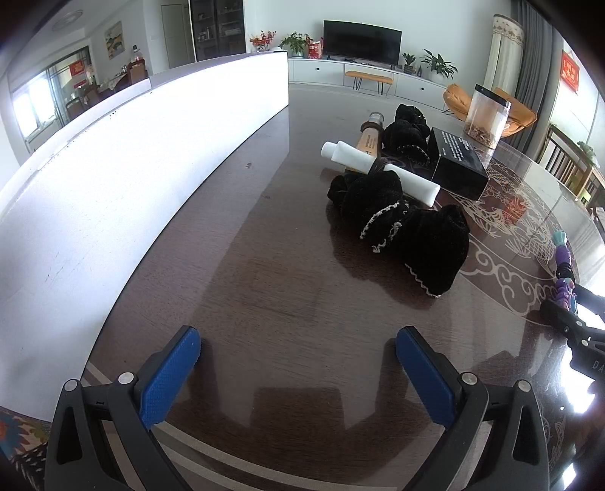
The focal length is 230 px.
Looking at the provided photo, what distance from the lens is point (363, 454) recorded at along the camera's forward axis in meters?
0.080

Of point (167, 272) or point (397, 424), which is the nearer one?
point (397, 424)

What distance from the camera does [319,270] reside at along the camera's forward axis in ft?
0.464

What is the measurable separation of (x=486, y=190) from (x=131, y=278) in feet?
1.208

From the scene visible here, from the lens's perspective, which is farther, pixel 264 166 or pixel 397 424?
pixel 264 166

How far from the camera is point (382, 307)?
4.97 inches

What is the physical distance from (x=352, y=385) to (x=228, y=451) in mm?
71

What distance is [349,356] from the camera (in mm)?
111

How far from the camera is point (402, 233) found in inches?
4.90

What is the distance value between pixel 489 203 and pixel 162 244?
12.74 inches

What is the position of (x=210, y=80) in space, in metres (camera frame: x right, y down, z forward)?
(-0.074, -0.158, 0.145)

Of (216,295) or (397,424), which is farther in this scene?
(216,295)

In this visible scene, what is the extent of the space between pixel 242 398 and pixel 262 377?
1.5 centimetres

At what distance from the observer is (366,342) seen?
0.115 metres

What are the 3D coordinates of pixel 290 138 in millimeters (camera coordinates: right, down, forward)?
(-7, -147, 249)

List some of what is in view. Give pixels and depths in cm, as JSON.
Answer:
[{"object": "tan bottle", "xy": [369, 140], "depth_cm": 22.0}, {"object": "white tube", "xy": [411, 183], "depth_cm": 15.5}, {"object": "long white box wall", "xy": [114, 181], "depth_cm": 10.2}, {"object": "black box", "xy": [459, 162], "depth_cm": 16.6}]

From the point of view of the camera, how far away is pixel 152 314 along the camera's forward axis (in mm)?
123

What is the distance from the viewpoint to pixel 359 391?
10.0 centimetres
